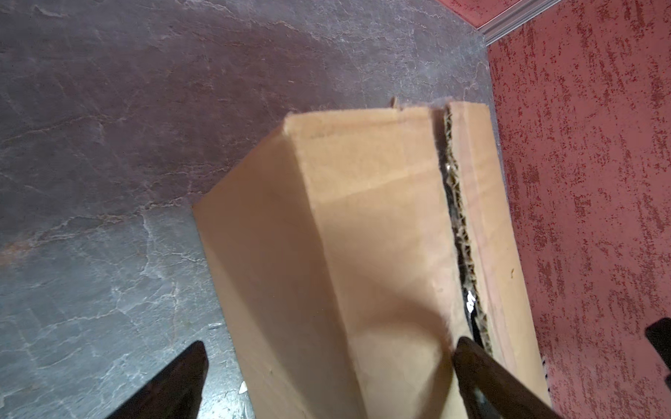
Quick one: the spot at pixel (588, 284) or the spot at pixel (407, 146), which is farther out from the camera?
The spot at pixel (588, 284)
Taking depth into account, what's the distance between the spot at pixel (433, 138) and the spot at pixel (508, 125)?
65.4 cm
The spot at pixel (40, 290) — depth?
14.1 cm
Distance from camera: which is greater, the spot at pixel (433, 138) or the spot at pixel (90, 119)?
The spot at pixel (90, 119)
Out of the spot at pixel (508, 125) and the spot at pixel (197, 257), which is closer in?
The spot at pixel (197, 257)
